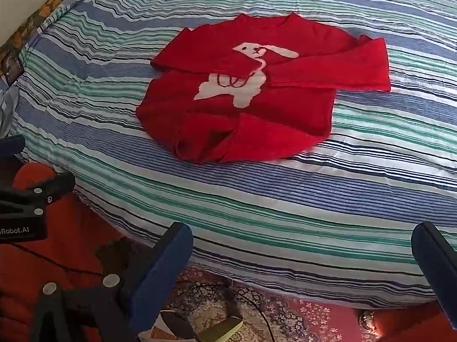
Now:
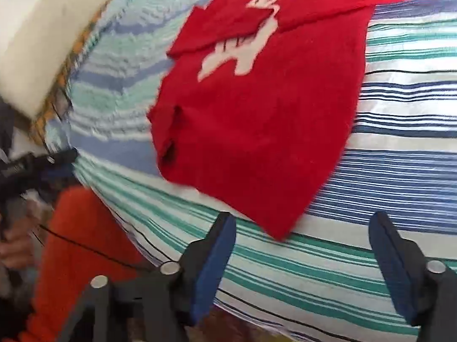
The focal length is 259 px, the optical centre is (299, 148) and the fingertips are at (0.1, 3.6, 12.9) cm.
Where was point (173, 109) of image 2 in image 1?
[180, 118]
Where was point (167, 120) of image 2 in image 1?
[172, 126]
